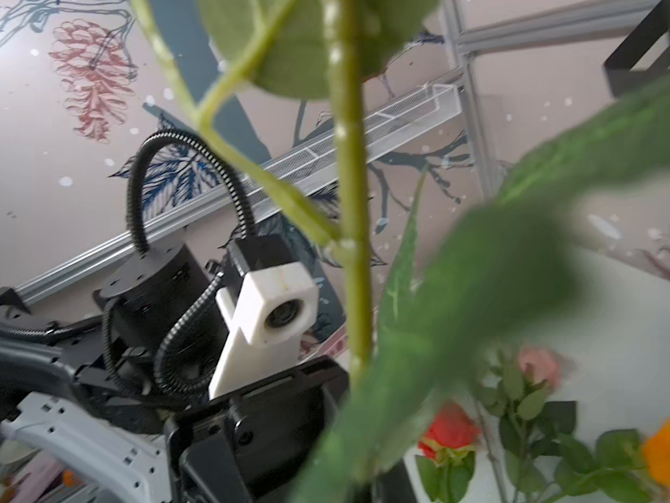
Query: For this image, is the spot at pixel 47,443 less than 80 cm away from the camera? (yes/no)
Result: Yes
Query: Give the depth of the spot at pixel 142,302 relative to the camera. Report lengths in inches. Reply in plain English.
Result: The depth of the spot at pixel 142,302 is 9 in.
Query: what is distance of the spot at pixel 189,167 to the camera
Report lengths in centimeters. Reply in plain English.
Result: The estimated depth of the spot at pixel 189,167 from the camera is 68 cm.
